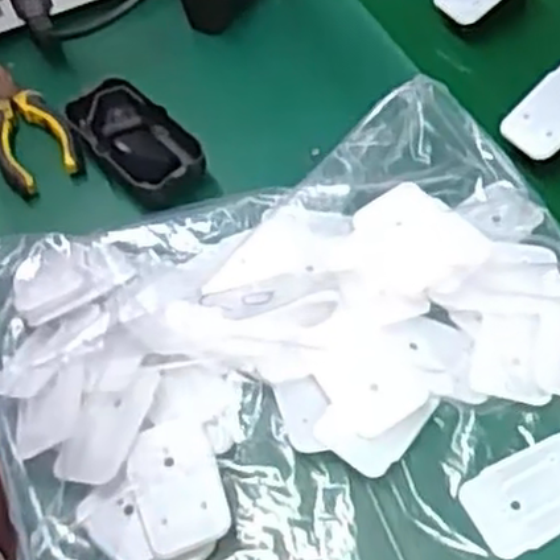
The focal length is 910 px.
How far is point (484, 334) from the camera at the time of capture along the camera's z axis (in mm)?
492

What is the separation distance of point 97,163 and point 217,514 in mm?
274

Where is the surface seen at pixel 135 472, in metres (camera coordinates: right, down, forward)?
(-0.073, 0.097, 0.465)

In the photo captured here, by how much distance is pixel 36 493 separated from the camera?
49.2 cm

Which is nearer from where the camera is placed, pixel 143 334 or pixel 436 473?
pixel 436 473

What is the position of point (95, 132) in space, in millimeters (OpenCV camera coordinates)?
(-125, -100, 627)

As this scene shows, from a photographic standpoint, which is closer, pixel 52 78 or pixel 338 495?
pixel 338 495

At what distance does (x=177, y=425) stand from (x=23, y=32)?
374mm

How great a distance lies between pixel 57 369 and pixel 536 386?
260mm

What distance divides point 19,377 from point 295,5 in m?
0.363

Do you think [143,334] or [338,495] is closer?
[338,495]

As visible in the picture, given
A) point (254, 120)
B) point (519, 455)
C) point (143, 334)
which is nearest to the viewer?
point (519, 455)

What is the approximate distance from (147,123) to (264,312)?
0.586 ft

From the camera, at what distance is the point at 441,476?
46.1 cm

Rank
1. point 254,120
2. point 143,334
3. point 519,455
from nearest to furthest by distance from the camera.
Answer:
point 519,455 < point 143,334 < point 254,120

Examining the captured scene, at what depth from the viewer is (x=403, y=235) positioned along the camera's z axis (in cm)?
51.6

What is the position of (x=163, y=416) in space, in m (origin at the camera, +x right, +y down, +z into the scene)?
(-0.061, 0.072, 0.487)

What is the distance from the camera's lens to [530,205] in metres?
0.541

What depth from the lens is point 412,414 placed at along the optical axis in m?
0.472

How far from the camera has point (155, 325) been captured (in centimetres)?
51.9

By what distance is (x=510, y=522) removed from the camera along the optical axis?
1.446ft

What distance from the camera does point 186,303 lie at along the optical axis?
1.724 ft

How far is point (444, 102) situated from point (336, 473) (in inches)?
9.39
